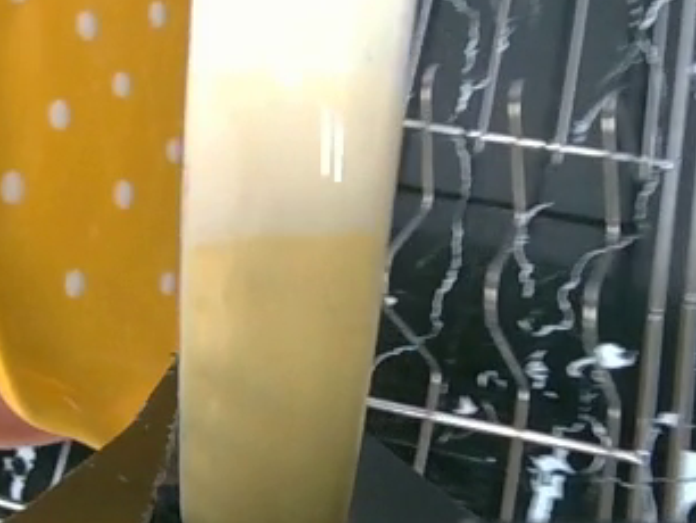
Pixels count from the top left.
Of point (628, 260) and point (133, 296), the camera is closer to point (133, 296).
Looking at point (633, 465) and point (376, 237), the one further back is point (633, 465).
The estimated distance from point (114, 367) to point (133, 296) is 0.022 m.
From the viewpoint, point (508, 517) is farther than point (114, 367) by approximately 0.060 m.
